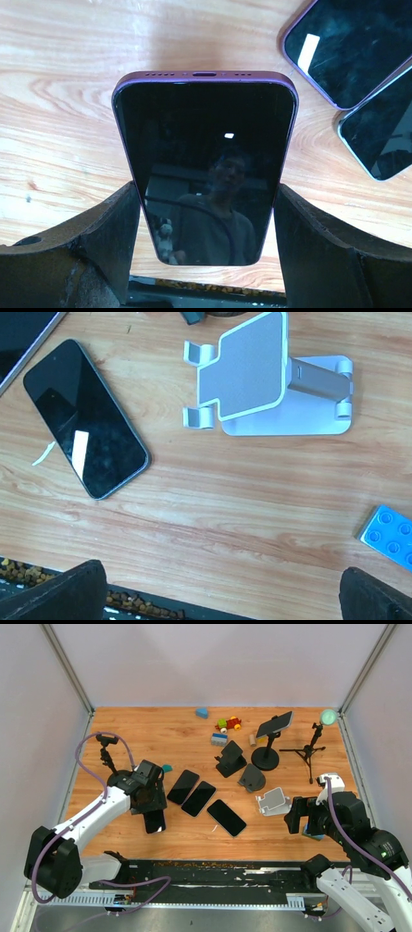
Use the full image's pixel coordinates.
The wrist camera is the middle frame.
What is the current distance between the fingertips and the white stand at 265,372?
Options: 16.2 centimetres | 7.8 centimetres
16.2 centimetres

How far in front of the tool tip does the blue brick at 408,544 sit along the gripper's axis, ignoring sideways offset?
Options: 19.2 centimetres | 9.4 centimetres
9.4 centimetres

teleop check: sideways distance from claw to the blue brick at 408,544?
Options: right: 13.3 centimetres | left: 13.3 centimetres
right: 13.3 centimetres

